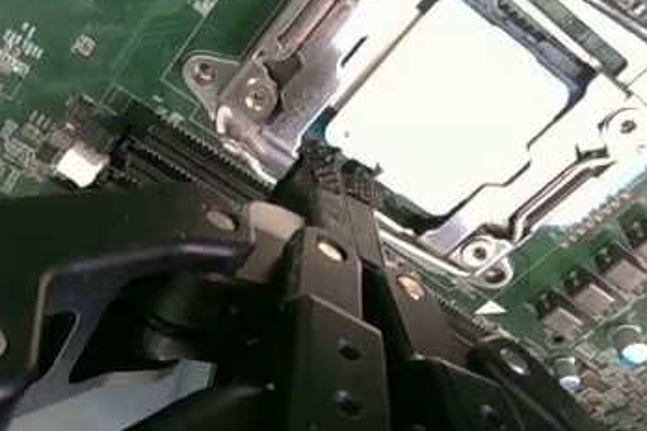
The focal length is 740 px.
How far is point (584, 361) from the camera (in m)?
0.215
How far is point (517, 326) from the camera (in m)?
0.209
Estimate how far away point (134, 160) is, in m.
0.180
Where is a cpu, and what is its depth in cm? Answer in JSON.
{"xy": [448, 95], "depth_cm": 16.1}
